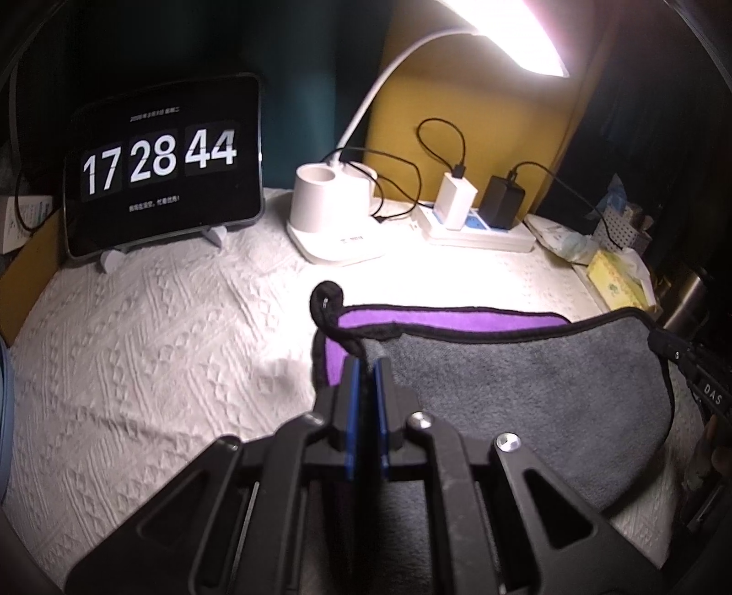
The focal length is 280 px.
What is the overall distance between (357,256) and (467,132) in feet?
0.73

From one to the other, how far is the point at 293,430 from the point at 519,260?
387mm

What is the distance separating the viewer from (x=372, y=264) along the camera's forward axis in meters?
0.29

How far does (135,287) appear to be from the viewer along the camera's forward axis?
20.1 centimetres

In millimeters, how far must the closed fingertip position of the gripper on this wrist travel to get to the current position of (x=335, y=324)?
31

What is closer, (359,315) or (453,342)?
(453,342)

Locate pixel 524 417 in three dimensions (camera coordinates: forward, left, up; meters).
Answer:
(0.143, -0.100, -0.076)

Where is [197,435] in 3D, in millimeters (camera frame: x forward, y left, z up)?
(138, 105, -87)

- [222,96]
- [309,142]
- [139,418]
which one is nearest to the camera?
[139,418]

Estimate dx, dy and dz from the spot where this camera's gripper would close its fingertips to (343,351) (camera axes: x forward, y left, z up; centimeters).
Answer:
(7.3, 1.5, -0.6)

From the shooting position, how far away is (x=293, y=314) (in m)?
0.22

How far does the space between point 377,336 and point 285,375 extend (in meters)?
0.08

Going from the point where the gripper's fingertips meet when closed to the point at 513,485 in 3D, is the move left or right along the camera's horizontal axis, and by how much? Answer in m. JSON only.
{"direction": "right", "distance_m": 0.036}

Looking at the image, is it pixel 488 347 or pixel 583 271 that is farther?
pixel 583 271

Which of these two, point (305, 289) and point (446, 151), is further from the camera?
point (446, 151)

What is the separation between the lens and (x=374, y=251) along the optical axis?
0.29 metres

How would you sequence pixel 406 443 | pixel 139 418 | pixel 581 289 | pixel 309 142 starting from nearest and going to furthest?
pixel 406 443 → pixel 139 418 → pixel 309 142 → pixel 581 289

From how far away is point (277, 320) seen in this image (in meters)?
0.21

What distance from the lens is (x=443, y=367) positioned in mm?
148

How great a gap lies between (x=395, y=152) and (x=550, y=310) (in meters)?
0.28

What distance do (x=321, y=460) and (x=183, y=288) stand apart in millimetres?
217

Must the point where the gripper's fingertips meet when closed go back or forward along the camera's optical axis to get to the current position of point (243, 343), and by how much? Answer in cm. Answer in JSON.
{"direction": "forward", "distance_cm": 6.3}

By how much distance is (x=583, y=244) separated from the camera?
33.0cm

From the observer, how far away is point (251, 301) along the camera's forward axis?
0.22 meters

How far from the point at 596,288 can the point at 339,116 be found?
436 mm

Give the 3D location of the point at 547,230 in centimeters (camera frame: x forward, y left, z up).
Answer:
(37.4, -29.6, 10.5)

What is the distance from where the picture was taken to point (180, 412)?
144mm
